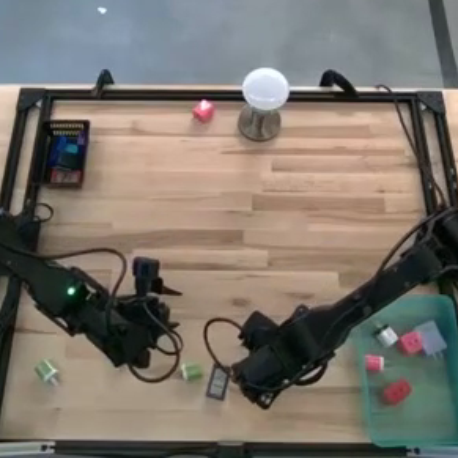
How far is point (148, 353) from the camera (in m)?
0.831
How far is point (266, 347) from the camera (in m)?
0.752
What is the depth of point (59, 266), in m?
0.724
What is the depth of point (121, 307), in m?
0.798
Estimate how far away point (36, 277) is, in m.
0.710
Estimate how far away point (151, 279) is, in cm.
83.5
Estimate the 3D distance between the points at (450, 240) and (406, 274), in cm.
8.8
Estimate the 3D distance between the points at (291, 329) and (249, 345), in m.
0.144
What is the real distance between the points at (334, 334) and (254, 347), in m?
0.188
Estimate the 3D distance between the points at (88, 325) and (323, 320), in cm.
33.7
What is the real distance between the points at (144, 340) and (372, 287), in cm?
39.0
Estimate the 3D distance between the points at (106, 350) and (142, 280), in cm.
16.6
